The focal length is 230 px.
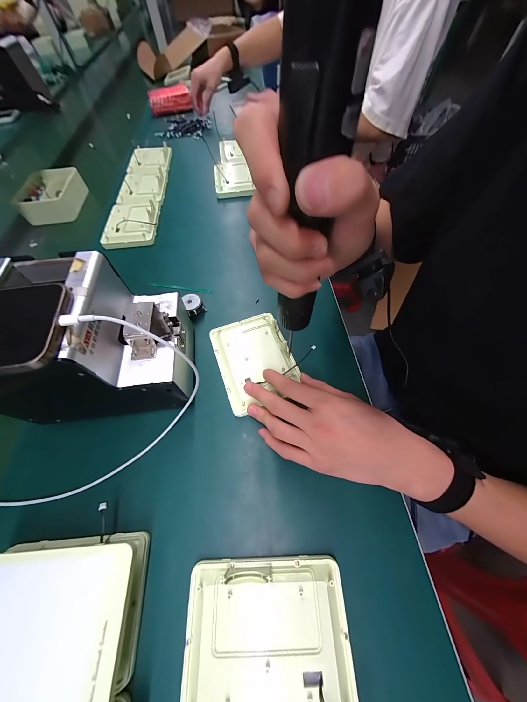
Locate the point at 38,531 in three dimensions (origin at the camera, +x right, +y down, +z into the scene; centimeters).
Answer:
(-22.7, 18.2, 23.5)

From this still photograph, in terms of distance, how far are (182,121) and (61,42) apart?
1.138m

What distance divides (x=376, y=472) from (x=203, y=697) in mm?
219

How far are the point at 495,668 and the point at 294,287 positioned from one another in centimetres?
118.5

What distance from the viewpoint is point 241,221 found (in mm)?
495

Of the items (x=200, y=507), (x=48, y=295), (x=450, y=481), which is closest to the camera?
(x=48, y=295)

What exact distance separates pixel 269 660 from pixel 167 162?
88.0 centimetres

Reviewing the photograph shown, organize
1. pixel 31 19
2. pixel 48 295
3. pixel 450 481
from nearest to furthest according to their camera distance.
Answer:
pixel 48 295 → pixel 450 481 → pixel 31 19

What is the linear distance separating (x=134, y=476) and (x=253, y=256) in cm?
37.8

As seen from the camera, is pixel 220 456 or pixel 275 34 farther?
pixel 275 34

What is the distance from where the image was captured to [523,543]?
0.715 feet

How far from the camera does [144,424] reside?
0.287 m

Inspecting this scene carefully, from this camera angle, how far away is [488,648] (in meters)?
0.663

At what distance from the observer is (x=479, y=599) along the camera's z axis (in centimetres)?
52.0

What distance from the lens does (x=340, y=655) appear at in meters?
0.186

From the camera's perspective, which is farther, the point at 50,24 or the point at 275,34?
the point at 50,24

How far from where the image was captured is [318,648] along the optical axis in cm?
18.6

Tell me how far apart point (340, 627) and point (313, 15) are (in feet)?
1.231

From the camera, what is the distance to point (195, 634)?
193mm

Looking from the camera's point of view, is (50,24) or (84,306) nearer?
(84,306)

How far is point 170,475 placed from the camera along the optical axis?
10.39 inches

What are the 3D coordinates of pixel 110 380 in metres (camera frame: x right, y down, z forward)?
(-0.158, 0.030, 0.241)

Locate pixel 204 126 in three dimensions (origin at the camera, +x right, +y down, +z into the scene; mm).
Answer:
(-182, -688, 716)
